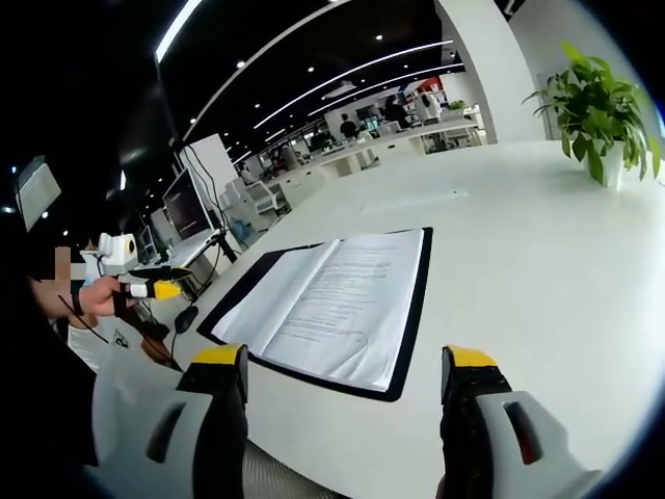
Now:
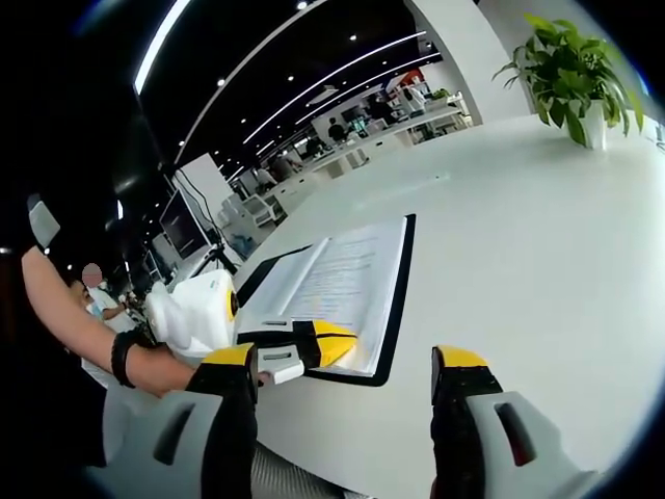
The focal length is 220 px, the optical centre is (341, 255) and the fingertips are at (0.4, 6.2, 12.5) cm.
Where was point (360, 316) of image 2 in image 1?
[374, 326]
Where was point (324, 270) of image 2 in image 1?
[335, 274]
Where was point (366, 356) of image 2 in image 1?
[379, 368]
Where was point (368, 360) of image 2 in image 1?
[381, 373]
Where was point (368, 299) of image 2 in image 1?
[382, 310]
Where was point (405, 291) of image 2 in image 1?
[421, 305]
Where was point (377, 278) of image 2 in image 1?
[393, 289]
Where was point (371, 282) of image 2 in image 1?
[386, 293]
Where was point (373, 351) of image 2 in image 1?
[387, 365]
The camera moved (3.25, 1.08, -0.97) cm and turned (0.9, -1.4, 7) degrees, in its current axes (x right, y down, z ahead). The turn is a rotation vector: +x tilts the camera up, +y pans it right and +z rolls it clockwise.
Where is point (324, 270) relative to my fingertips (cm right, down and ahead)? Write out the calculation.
Match in image 1: (335, 274)
Lens distortion: small
Corrected for the turn = (335, 274) rotated by (-0.9, 1.4, -7) degrees = (343, 278)
Disparity in x = 343 − 324 = 19 px
Pixels from centre = 343 − 341 = 2 px
Depth = (focal length × move right − pixels from centre × move ahead) ÷ disparity = (220 × 3.25 − 2 × (-0.97)) ÷ 19 = (715 − (-1.94)) ÷ 19 = 716.94 ÷ 19 = 37.7 cm
Right of the camera = (x − centre x) × depth ÷ focal length = (324 − 341) × 37.7 ÷ 220 = -2.9 cm
Down from the camera = (y − centre y) × depth ÷ focal length = (270 − 255) × 37.7 ÷ 220 = 2.6 cm
Offset = (right, down, depth) − fingertips = (-2.9, 2.6, 37.7) − (0.4, 6.2, 12.5) = (-3.3, -3.6, 25.2) cm
Between the fingers? no
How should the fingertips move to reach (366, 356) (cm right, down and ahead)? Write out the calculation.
Match in image 1: (379, 368)
Lens distortion: too large to triangulate
Depth by eye ≈ 20.3 cm
Right of the camera ≈ 2.5 cm
Down from the camera ≈ 10.1 cm
Offset = (right, down, depth) − fingertips = (2.5, 10.1, 20.3) − (0.4, 6.2, 12.5) = (2.1, 3.9, 7.8) cm
Between the fingers? no
